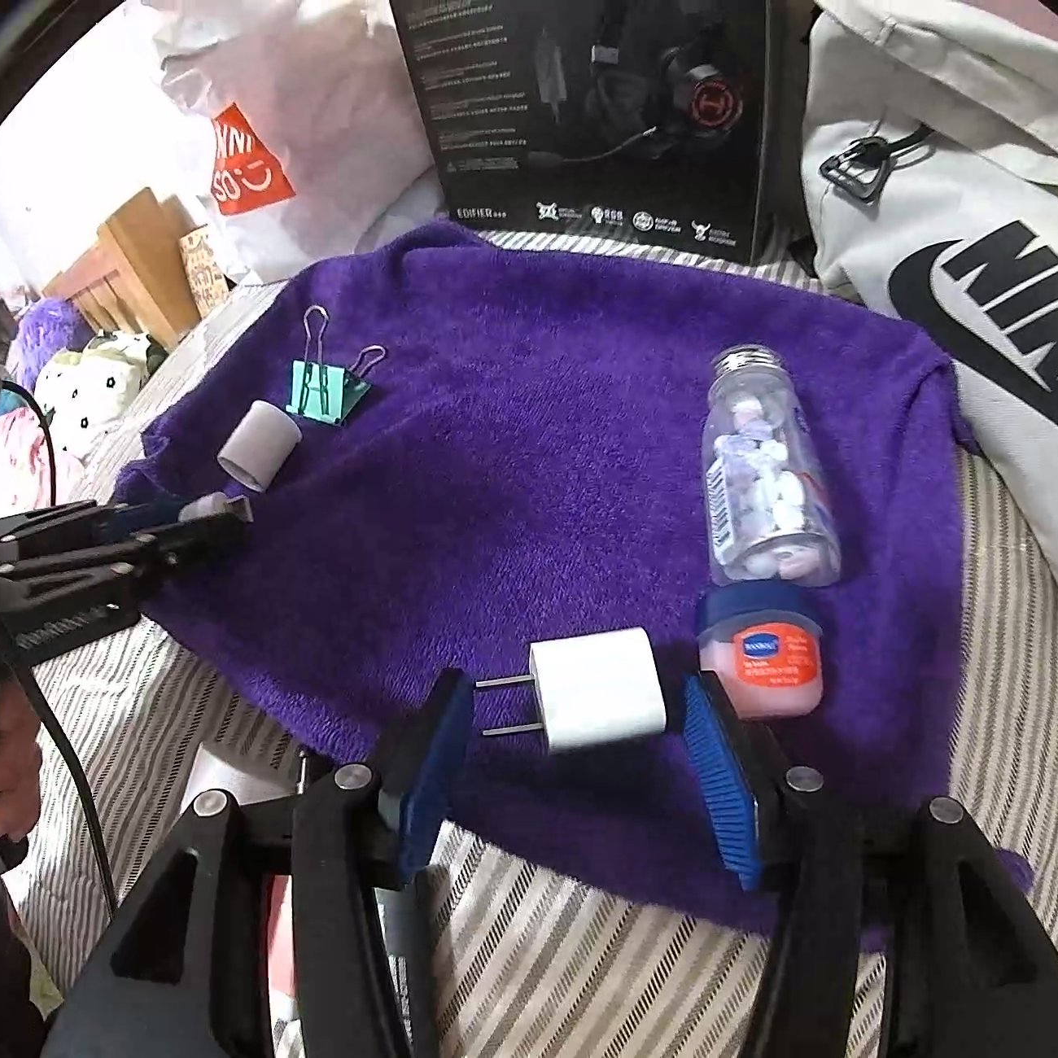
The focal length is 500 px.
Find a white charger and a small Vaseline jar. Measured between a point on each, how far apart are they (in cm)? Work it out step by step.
White charger: pixel (597, 688), depth ≈ 11.5 cm
Small Vaseline jar: pixel (760, 659), depth ≈ 12.0 cm
Offset across the image ≈ 4.2 cm
Depth offset = 12.0 - 11.5 = 0.5 cm
Straight-line distance = sqrt(offset across the image^2 + depth offset^2) = sqrt(4.2^2 + 0.5^2) = 4.2 cm
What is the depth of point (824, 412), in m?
0.173
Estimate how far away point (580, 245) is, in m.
0.267
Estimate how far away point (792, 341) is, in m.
0.176
